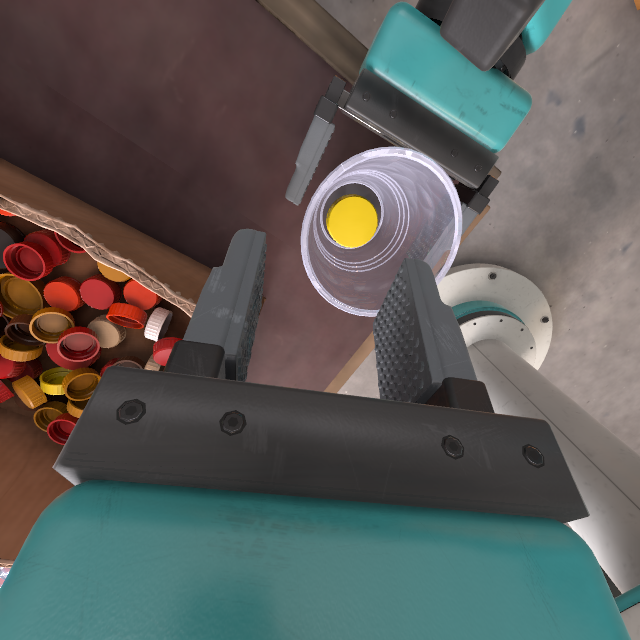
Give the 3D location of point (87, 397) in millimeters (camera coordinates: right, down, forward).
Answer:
(-224, 75, 321)

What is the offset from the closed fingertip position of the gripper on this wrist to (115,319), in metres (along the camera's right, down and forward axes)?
(-0.189, 0.014, 0.172)

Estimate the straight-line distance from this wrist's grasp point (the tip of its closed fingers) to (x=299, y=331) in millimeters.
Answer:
208

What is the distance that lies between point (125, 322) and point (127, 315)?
0.029 meters

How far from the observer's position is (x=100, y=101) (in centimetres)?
25.0

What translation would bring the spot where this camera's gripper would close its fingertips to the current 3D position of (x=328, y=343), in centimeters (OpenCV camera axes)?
(0.6, 3.8, 21.2)

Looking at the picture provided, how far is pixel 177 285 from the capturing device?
20.8 centimetres

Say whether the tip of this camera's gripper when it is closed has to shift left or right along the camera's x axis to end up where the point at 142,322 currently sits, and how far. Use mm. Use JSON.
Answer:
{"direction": "left", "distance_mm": 161}

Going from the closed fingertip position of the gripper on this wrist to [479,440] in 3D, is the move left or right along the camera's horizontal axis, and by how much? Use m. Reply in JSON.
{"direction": "right", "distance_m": 0.030}

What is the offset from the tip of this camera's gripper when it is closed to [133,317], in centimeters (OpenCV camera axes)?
(-16.4, 1.2, 15.8)

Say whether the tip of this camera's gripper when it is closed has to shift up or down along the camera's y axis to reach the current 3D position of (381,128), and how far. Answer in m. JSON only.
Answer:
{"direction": "up", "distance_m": 0.096}

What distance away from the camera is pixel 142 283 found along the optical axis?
187 millimetres

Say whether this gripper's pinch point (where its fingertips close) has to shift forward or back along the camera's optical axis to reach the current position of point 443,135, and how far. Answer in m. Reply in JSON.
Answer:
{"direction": "forward", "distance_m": 0.063}

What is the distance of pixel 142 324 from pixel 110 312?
0.087ft

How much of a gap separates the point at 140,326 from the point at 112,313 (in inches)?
1.12

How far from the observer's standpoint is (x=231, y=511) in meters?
0.052

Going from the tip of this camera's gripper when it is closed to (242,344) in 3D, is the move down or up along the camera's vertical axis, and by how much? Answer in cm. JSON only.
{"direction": "down", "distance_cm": 2.1}

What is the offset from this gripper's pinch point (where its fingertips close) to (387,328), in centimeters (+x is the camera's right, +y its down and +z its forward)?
(2.3, 1.7, -0.6)

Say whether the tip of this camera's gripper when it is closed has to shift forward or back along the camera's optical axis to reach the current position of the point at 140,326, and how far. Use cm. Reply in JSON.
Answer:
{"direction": "forward", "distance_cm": 17.7}

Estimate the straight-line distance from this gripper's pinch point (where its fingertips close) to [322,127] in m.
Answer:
0.119
